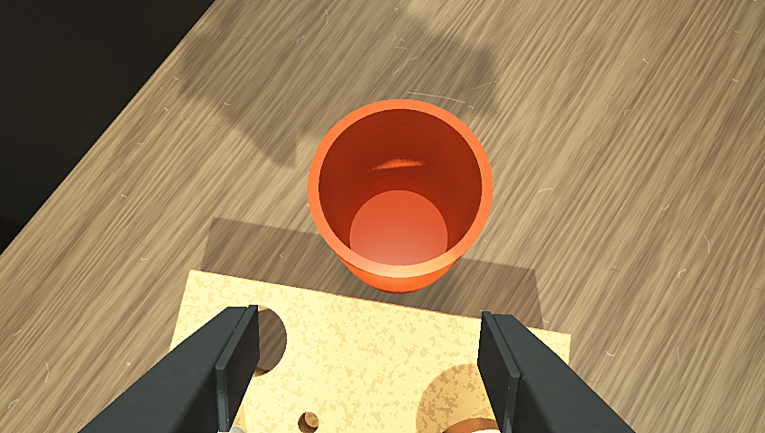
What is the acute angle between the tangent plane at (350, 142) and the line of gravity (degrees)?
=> 0
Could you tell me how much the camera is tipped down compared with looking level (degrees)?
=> 77
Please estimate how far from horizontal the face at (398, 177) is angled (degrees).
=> 88
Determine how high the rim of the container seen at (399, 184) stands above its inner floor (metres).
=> 0.081
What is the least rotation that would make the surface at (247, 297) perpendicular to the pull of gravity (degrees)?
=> 0
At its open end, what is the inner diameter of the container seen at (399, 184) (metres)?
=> 0.046
